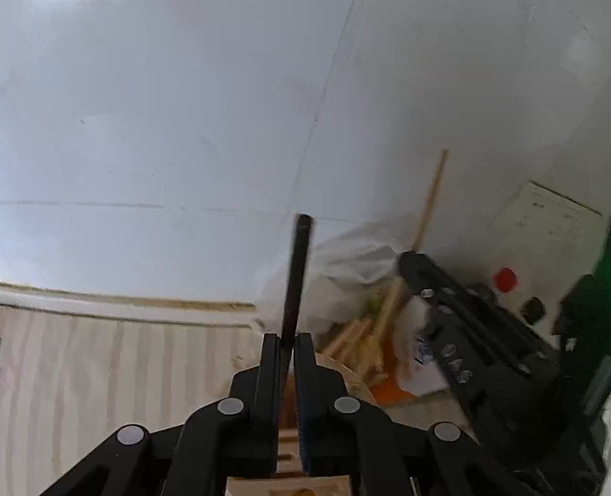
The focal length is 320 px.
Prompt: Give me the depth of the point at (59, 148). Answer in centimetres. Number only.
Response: 20.8

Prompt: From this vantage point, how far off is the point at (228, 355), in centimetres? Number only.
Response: 43.8

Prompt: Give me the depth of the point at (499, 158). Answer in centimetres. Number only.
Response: 27.9

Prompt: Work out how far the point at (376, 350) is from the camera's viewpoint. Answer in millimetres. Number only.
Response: 351

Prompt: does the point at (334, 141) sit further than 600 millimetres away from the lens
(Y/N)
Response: N

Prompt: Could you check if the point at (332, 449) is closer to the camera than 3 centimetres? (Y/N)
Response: N

